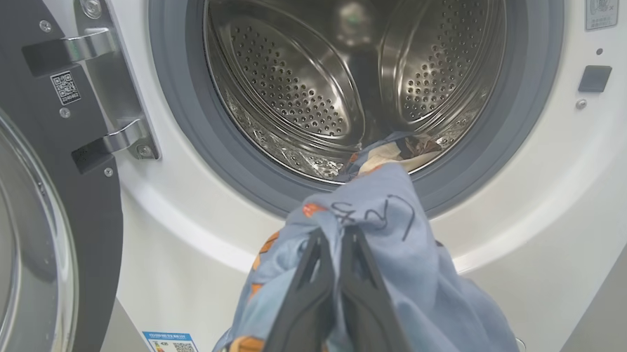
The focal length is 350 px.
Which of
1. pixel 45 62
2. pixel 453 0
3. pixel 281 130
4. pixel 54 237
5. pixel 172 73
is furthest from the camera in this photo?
pixel 281 130

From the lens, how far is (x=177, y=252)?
38.4 cm

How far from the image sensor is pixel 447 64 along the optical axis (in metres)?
0.60

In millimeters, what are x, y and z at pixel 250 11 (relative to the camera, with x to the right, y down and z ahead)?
(-105, -277, 584)

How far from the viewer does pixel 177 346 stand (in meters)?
0.48

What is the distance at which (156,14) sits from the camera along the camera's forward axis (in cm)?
27.2

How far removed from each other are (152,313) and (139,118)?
0.859 feet

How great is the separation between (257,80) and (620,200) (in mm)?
577

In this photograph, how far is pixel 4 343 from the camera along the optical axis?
0.706ft

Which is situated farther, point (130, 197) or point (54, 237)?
point (130, 197)

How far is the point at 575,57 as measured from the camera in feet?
0.85

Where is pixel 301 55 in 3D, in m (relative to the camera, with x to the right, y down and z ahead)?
(-0.020, -0.215, 0.617)

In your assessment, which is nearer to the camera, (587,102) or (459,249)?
(587,102)

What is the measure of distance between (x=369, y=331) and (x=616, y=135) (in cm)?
33.9

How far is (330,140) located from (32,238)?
55.3 cm

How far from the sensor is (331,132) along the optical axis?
698 millimetres

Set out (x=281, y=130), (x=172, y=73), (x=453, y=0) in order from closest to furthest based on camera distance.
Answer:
(x=172, y=73) < (x=453, y=0) < (x=281, y=130)

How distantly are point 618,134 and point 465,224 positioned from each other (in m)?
0.16

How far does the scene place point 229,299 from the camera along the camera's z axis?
1.380ft

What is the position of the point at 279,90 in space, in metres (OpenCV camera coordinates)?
(-0.062, -0.163, 0.665)

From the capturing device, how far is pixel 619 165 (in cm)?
28.4

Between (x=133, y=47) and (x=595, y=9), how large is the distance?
1.199 feet
